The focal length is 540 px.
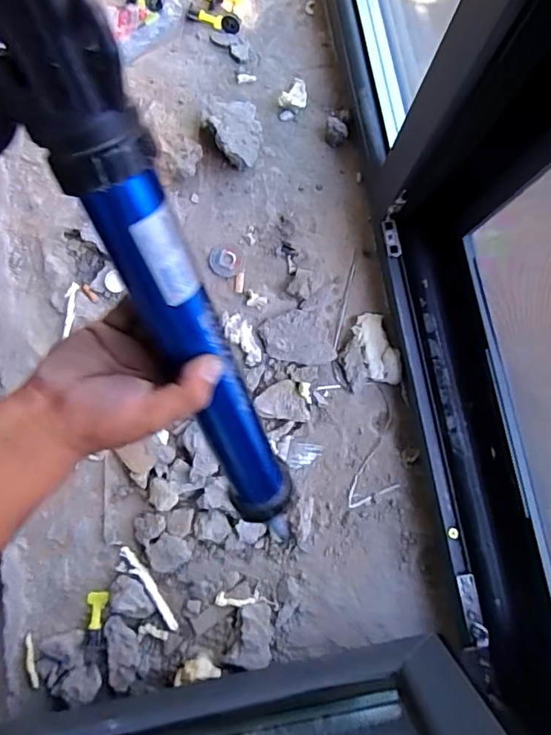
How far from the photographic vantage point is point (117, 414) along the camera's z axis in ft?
1.225

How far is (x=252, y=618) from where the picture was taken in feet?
2.388

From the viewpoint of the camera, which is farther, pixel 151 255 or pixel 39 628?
pixel 39 628

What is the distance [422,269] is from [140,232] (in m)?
0.488

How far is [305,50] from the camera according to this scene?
2.598 ft

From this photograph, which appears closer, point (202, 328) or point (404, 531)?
point (202, 328)

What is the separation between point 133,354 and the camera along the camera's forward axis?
0.432 m

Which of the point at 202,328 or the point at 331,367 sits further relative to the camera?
the point at 331,367

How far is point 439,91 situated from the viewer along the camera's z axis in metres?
0.524

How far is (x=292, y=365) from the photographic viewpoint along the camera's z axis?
0.760m

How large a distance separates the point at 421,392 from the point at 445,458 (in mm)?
86

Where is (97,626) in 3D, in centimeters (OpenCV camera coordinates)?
(-22.7, 31.3, 73.7)

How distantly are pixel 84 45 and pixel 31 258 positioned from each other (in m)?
0.595

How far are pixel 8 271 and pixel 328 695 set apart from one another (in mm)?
674

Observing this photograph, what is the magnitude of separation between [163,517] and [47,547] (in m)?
0.162

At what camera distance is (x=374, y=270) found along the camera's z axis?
0.778 meters

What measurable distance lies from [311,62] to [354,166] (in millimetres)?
192

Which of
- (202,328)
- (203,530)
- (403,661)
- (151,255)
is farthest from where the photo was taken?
(203,530)

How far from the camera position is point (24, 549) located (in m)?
0.747

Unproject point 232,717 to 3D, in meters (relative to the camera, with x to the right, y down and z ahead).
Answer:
(-0.045, 0.342, 0.612)

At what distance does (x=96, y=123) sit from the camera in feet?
0.891

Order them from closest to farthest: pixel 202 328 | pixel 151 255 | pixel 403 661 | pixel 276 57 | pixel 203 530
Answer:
1. pixel 151 255
2. pixel 202 328
3. pixel 403 661
4. pixel 203 530
5. pixel 276 57

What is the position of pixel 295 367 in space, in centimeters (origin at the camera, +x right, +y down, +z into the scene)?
(2.7, -0.9, 75.8)
